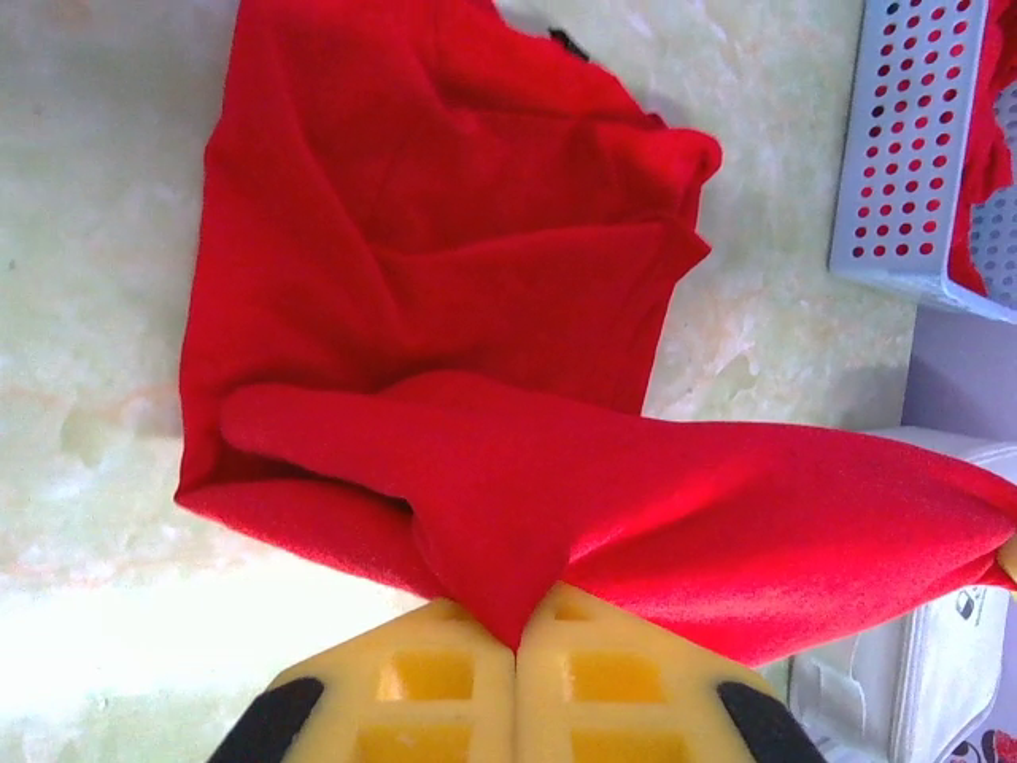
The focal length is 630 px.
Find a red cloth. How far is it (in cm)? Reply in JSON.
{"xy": [450, 242], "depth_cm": 27.0}
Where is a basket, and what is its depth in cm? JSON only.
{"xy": [919, 48], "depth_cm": 43.1}
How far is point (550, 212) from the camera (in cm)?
29.7
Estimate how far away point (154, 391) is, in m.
0.215
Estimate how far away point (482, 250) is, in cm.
27.1
